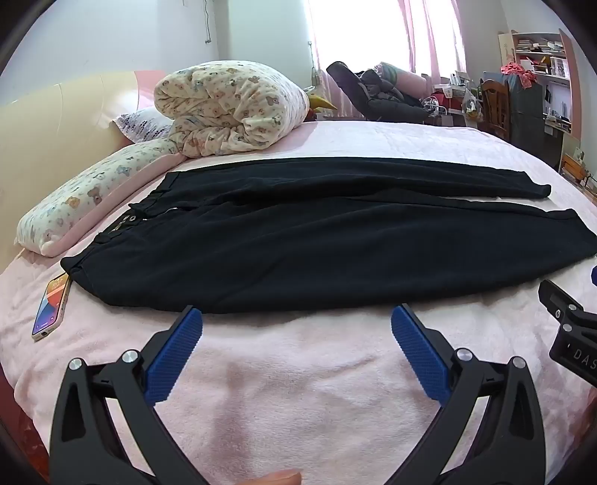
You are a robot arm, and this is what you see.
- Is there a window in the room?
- Yes, there is a bright window at the back of the room.
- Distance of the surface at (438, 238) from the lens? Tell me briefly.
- The surface at (438, 238) sits about 21.5cm away.
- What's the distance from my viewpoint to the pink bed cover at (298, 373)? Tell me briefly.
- I'd estimate 11.7cm.
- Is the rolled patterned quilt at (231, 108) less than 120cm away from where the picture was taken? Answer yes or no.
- Yes
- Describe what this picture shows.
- An open gripper with blue pads faces a bed with a pale pink cover, where black pants are laid out near a phone, pillows and a bundled patterned quilt, with a cluttered room behind.
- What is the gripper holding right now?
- Nothing, it's empty.
